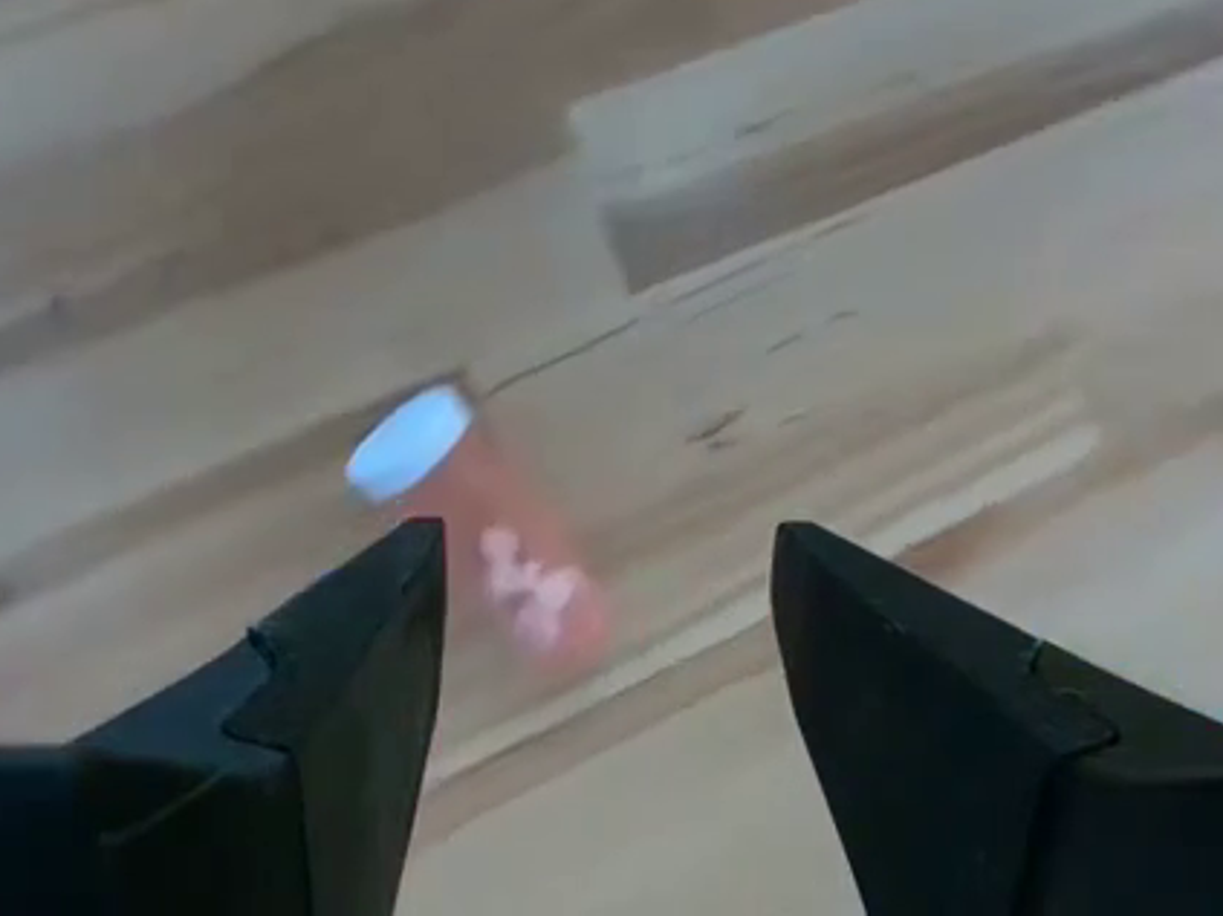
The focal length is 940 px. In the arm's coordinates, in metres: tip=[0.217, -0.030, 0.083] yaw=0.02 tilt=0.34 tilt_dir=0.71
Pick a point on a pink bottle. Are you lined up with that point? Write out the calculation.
Pink bottle: pixel (429, 469)
Spot straight below the gripper: (462, 427)
Gap right in the picture ≈ -0.007 m
Gap up in the picture ≈ -0.009 m
Picture right, in the arm's axes = (cos(yaw), sin(yaw)) = (cos(0.02), sin(0.02)) = (1.000, 0.020)
Picture up, in the arm's axes = (-sin(yaw), cos(yaw)) = (-0.020, 1.000)
Move = gap right × picture right + gap up × picture up = -0.007 × (1.000, 0.020) + (-0.009) × (-0.020, 1.000) = (-0.007, -0.009) m
New position = tip + move = (0.217, -0.030) + (-0.007, -0.009) = (0.210, -0.039) m
Length of the move = √((-0.007)² + (-0.009)²) = 0.011 m
Lined up (within 0.02 m)? 0.011 < 0.02, so yes
